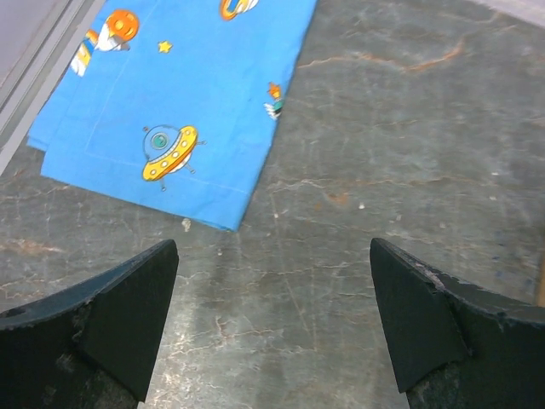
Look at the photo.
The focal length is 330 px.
Point x=496, y=296 is at a depth of 0.09 metres.
In the real scene, point x=525, y=287 and point x=98, y=72 are separated by 0.40 metres, point to point.
The z-distance from the camera to point x=267, y=58 is 0.29 metres.
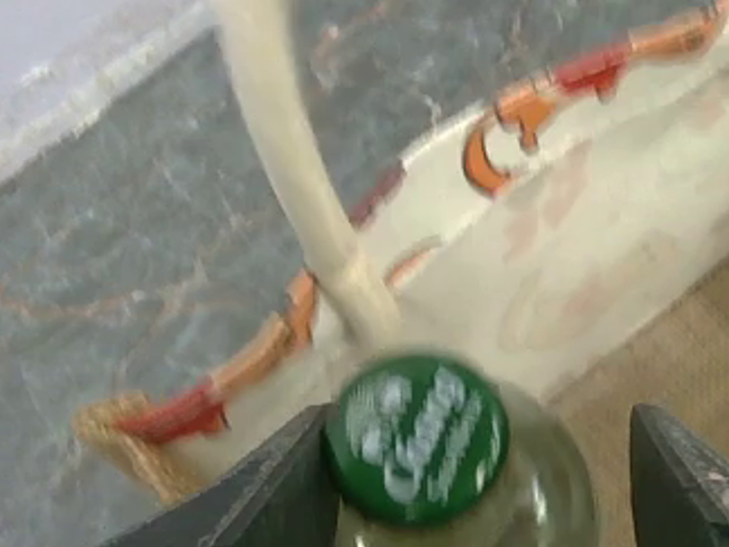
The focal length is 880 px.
Point x=691, y=460 is at a depth of 0.11 metres.
In the real scene, point x=466, y=3 and point x=482, y=422 are separated by 0.30 metres, point to point.
The z-distance from the camera to point x=183, y=298 is 0.34 metres.
